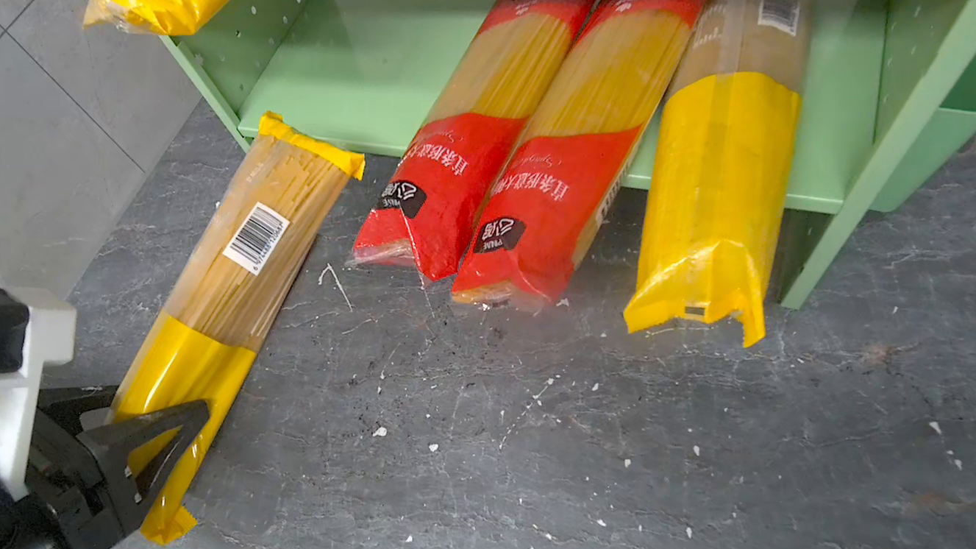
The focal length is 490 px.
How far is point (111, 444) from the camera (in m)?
0.27
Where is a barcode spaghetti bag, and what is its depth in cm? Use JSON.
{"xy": [551, 195], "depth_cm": 29.6}
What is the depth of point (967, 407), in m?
0.34
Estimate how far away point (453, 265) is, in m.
0.33
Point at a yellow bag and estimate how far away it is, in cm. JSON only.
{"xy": [717, 195], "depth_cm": 26.4}
